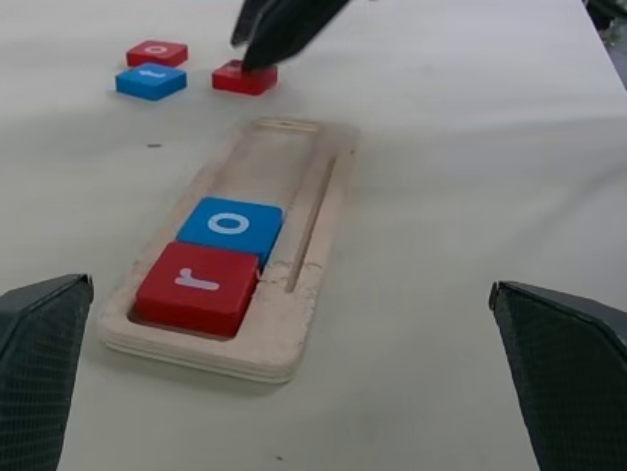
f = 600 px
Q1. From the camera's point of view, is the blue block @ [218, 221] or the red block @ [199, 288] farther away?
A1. blue block

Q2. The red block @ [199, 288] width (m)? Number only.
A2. 0.035

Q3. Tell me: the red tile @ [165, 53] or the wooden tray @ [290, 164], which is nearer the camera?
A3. wooden tray

